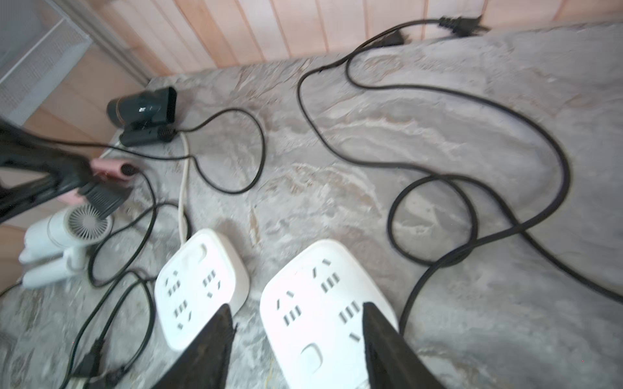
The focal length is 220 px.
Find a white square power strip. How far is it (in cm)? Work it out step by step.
Location: (314, 296)
Opposite edges: (276, 359), (377, 287)
Size in pixels = √((377 - 276)² + (359 - 287)²) = 124 px
Real size ≈ 9.9 cm
Distance from the camera = focal length · real size / size in pixels = 220 · 9.9 / 124 = 17.6 cm
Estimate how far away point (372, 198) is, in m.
0.232
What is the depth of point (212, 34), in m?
0.457
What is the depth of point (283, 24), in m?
0.386
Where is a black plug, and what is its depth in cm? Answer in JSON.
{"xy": [464, 26], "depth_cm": 27.6}
